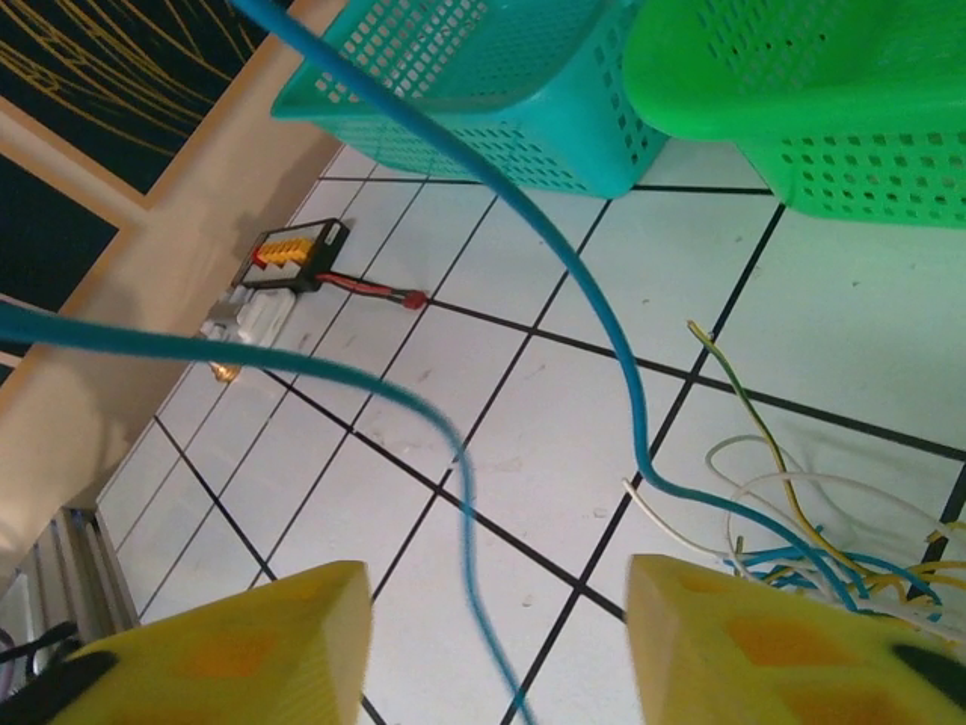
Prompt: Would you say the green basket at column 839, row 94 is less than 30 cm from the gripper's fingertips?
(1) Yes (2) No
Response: (1) Yes

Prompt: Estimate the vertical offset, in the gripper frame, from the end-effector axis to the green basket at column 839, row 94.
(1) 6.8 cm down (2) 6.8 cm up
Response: (2) 6.8 cm up

